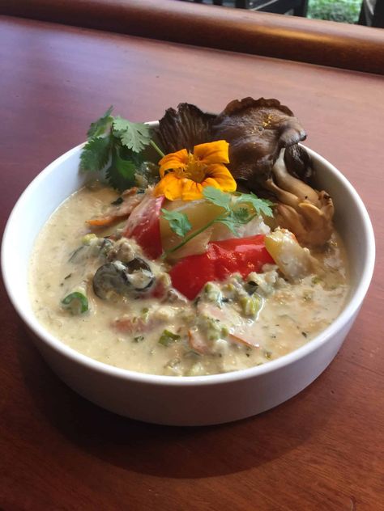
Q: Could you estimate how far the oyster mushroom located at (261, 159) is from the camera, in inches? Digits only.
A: 17
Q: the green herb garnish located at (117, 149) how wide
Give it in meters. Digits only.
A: 0.04
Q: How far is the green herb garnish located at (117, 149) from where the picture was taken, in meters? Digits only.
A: 0.45
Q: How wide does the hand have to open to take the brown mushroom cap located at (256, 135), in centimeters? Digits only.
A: 4
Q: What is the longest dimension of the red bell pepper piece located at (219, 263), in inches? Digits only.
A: 2
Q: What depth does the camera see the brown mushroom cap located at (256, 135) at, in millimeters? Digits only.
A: 436
